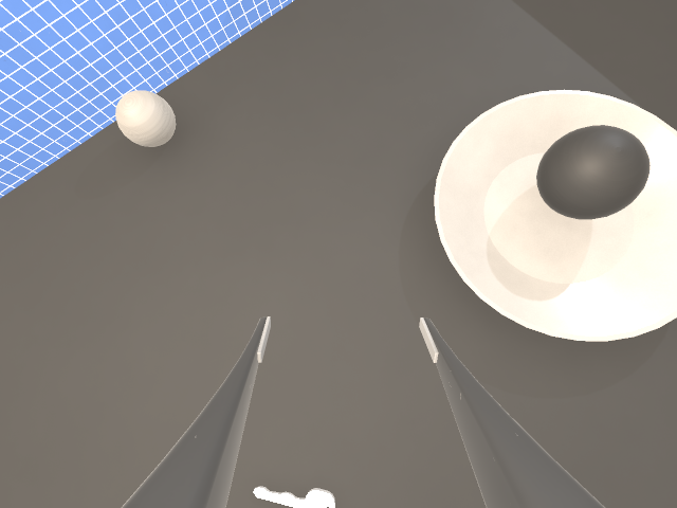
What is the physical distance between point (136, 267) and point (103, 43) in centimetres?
36.7

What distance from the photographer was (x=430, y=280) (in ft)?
0.808

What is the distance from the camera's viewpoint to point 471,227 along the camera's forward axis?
24.2 cm

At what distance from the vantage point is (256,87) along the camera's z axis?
305 millimetres

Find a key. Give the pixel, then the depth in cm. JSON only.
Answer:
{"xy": [290, 500], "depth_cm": 22.1}

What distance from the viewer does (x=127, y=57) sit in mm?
488

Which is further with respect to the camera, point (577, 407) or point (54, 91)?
point (54, 91)

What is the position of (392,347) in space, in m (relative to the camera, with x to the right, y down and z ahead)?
(0.037, 0.063, 0.238)

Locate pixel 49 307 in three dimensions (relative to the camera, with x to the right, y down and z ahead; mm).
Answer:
(-229, 42, 278)

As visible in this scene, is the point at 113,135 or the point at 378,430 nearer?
the point at 378,430

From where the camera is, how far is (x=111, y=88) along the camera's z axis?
20.02 inches

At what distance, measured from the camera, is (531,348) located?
228 millimetres

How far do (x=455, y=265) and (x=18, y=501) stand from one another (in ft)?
1.114

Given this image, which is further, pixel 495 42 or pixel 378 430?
pixel 495 42

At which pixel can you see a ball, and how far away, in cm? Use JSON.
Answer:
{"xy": [592, 171], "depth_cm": 19.4}

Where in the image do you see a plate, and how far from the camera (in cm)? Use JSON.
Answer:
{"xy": [551, 249], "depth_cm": 23.7}

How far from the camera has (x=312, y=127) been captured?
0.289 metres

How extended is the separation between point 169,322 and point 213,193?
4.16 inches

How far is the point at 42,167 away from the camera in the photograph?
543mm

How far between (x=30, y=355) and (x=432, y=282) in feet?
1.012
